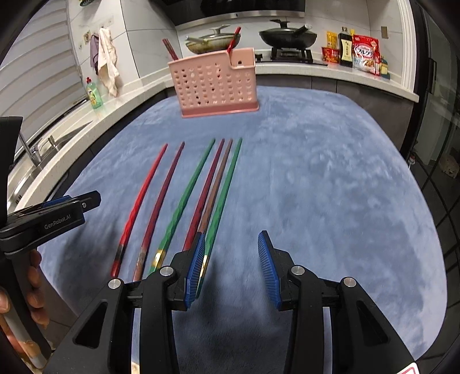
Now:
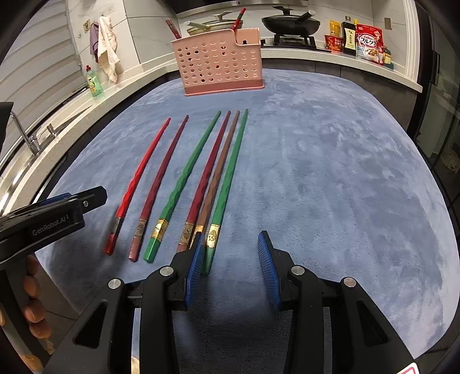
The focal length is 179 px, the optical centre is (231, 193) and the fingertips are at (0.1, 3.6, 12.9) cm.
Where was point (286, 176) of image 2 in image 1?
[272, 210]
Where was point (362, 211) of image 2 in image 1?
[342, 243]
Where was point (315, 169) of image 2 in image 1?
[300, 203]
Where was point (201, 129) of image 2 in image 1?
[196, 159]
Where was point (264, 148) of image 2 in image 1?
[253, 181]
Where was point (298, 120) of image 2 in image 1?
[289, 148]
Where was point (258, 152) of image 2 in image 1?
[248, 185]
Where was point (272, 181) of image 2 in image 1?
[259, 215]
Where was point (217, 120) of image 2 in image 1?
[211, 148]
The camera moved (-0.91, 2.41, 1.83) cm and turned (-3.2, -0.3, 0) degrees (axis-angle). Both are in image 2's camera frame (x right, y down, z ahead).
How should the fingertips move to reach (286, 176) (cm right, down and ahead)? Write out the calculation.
Match in image 1: (272, 210)
Lens distortion: small
Corrected for the turn = (272, 210) rotated by (3.2, 0.3, 0) degrees = (273, 200)
Shift in y = 200 - 176 = 24 px
Pixels from centre = 200 - 193 = 7 px
Depth = (focal length · move down - pixels from centre · move ahead) / shift = (179 · 2.41 - 7 · 1.83) / 24 = (431.39 - 12.81) / 24 = 418.58 / 24 = 17.4 cm
Right of the camera ≈ 5.5 cm
Down from the camera ≈ -1.7 cm
From the fingertips = (right, down, depth) - fingertips = (5.5, -1.7, 17.4) - (0.1, 3.6, 12.9) = (5.4, -5.3, 4.5) cm
If I closed now, would that point be between the fingertips? no
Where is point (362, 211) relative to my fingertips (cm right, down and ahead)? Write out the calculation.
Match in image 1: (342, 243)
Lens distortion: too large to triangulate
Depth by eye ≈ 12.8 cm
Right of the camera ≈ 11.7 cm
Down from the camera ≈ 1.7 cm
From the fingertips = (right, down, depth) - fingertips = (11.7, 1.7, 12.8) - (0.1, 3.6, 12.9) = (11.6, -1.9, -0.1) cm
If I closed now, would that point be between the fingertips? no
